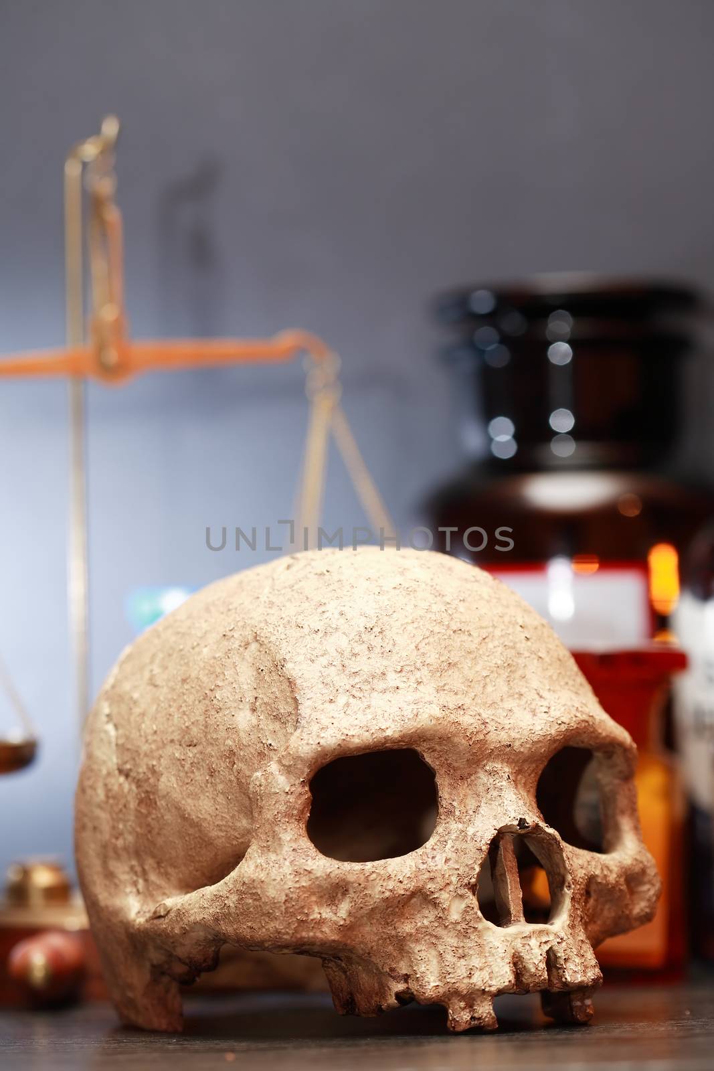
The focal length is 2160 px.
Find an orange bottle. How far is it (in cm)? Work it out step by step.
Location: (654, 796)
Endpoints: (635, 651), (660, 969)
Span in the image = sqrt((660 - 635)^2 + (969 - 651)^2) = 319 px
Physical span: about 10.1 cm
Depth = focal length * physical span / span in the image = 2160 * 10.1 / 319 = 68.4 cm
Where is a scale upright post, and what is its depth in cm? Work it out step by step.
Location: (77, 399)
Endpoints: (77, 724), (107, 116)
Span in the image = sqrt((107 - 77)^2 + (724 - 116)^2) = 609 px
Physical span: about 22.3 cm
Depth = focal length * physical span / span in the image = 2160 * 22.3 / 609 = 79.1 cm
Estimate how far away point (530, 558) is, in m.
0.737
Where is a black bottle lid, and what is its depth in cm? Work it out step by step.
Location: (567, 300)
Endpoints: (435, 306), (699, 296)
Span in the image = sqrt((699 - 435)^2 + (306 - 296)^2) = 264 px
Physical span: about 9.2 cm
Depth = focal length * physical span / span in the image = 2160 * 9.2 / 264 = 75.3 cm
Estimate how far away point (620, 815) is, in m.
0.591
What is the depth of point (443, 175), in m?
0.835
